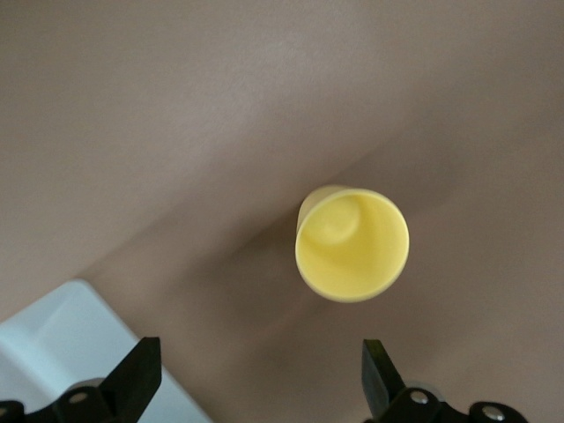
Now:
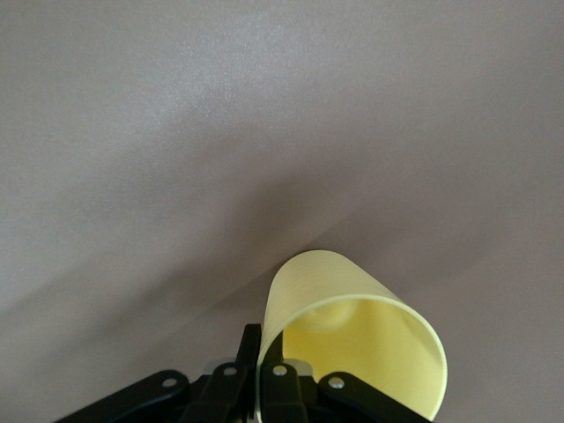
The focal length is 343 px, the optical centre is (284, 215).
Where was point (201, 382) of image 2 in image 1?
on the gripper
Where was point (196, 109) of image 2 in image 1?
[242, 105]
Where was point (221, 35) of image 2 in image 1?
[256, 58]
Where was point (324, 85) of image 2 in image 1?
[324, 84]
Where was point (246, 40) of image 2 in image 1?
[272, 60]
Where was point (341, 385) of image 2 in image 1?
on the gripper
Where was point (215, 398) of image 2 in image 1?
on the gripper
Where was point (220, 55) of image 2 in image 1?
[256, 70]
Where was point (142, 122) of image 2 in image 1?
[209, 116]
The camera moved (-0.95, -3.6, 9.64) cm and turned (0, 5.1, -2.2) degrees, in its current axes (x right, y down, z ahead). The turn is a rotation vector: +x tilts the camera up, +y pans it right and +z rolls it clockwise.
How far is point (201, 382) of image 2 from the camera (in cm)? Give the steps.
In image 1: it moves with the camera, so can't triangulate
Depth ≈ 11.9 cm
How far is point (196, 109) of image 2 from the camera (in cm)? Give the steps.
In image 1: (242, 105)
Lens distortion: small
Corrected for the turn = (242, 105) rotated by (0, -5.1, 2.2) degrees = (215, 101)
Disparity in x = 215 − 196 = 19 px
Pixels from centre = 215 − 284 = -69 px
Depth = (focal length × move right − pixels from centre × move ahead) / disparity = (343 × (-0.95) − (-69) × 9.64) / 19 = (-325.85 − (-665.16)) / 19 = 339.31 / 19 = 17.9 cm
